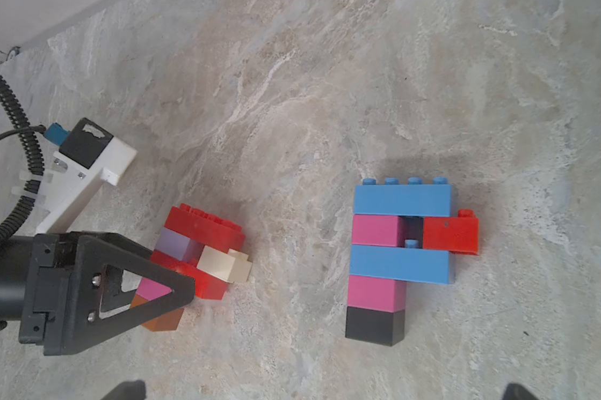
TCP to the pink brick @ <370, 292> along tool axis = 12 cm
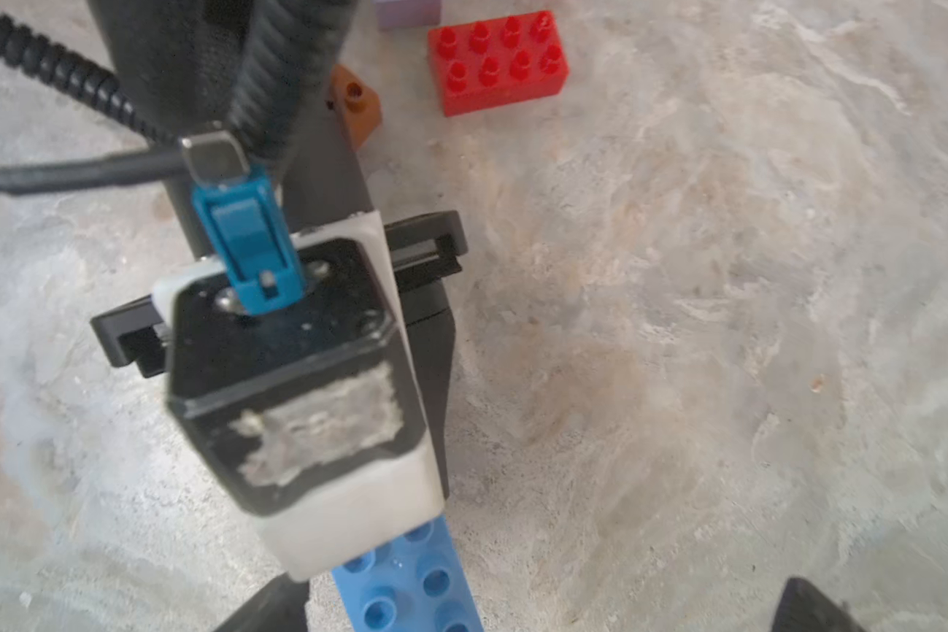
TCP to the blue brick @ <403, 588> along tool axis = 5 cm
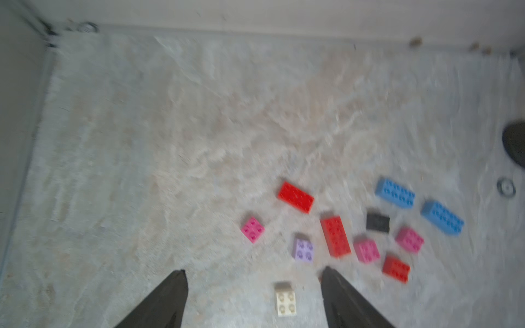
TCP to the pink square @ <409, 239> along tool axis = 18 cm
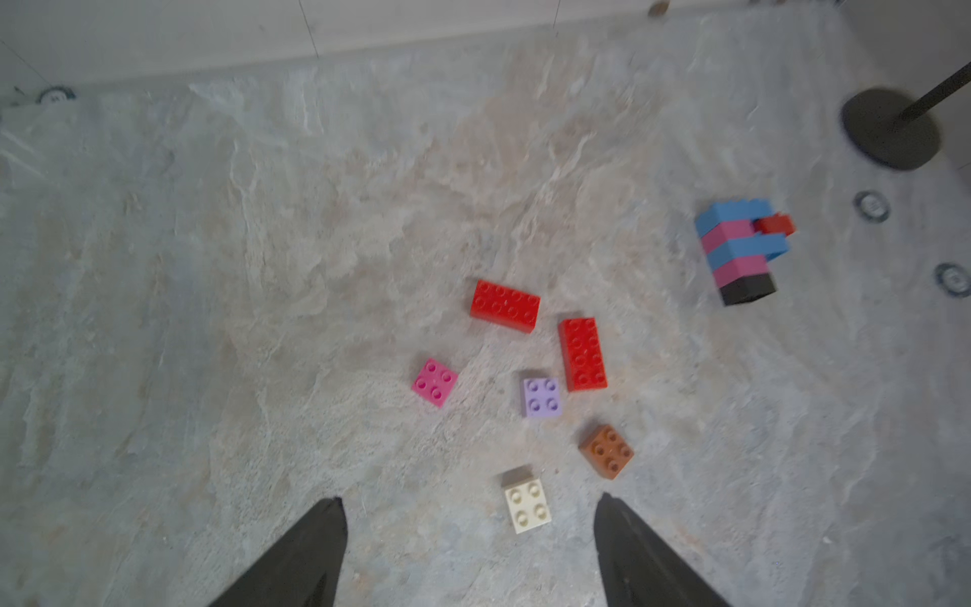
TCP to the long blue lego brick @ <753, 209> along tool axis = 31 cm
